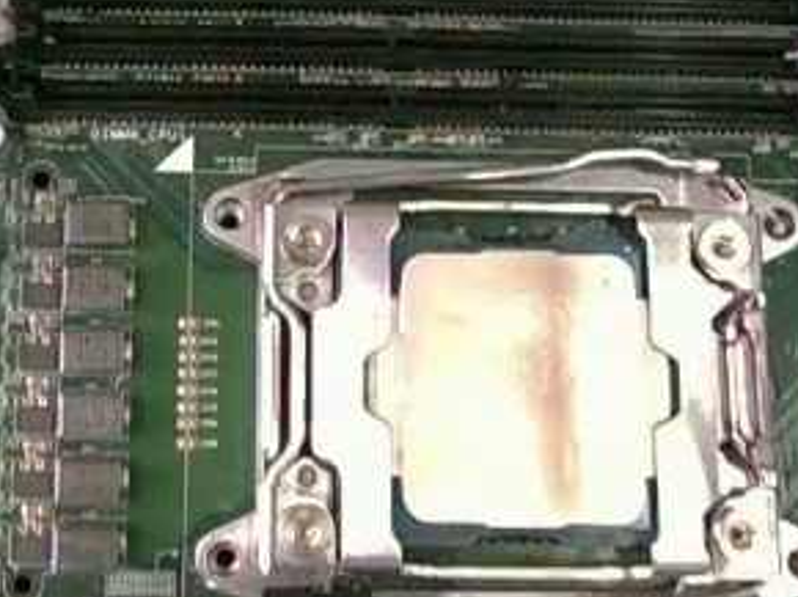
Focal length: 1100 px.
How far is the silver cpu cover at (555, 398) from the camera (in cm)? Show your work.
Physical size ≈ 8.3 cm
Edges: (258, 407), (766, 392)
Apparent size = √((766 - 258)² + (407 - 392)²) = 508 px
Distance = focal length × physical size / apparent size = 1100 × 8.3 / 508 = 18.0 cm
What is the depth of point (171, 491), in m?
0.176
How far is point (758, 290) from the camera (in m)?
0.180
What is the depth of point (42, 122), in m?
0.186
